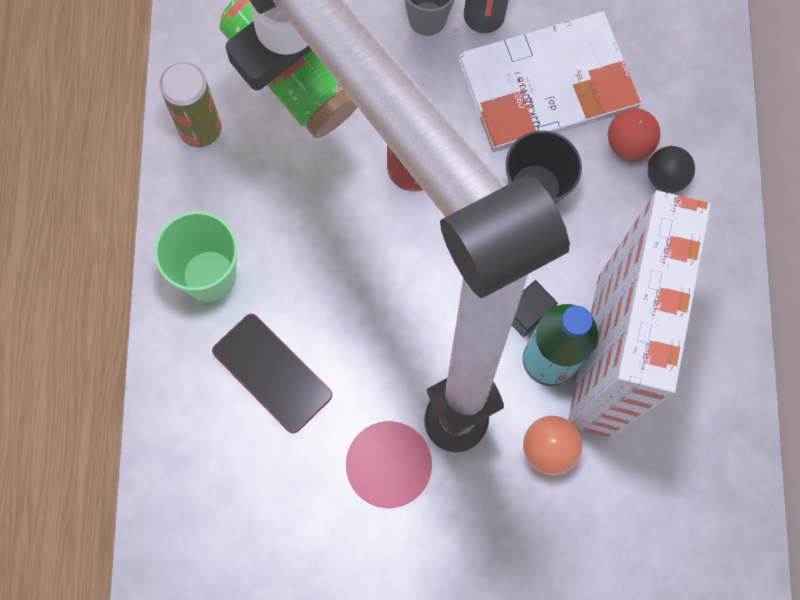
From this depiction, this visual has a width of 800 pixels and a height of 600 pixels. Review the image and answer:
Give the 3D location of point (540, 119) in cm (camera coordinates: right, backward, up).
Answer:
(17.3, -141.6, 22.2)

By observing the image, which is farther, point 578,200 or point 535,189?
point 578,200

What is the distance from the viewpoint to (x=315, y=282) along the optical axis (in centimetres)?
137.8

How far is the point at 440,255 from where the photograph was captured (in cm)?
138.9

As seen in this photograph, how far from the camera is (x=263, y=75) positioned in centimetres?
106.3

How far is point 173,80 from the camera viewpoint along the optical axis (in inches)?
51.00

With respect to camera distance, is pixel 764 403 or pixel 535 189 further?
pixel 764 403

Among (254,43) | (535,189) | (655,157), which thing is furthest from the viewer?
(655,157)

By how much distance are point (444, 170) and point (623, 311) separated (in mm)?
438

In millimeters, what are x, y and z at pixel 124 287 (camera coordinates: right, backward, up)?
(-530, -2214, 24)

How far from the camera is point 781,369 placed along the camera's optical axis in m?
1.555

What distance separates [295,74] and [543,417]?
47.3 cm

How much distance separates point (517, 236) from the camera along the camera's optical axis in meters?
0.687

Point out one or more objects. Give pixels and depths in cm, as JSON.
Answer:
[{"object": "phone", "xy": [272, 373], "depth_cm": 134.1}]

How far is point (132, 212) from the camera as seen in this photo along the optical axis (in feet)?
7.388

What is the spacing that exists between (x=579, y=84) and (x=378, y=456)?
52.3cm

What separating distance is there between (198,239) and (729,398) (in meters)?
0.650

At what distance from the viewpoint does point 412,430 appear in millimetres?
1331
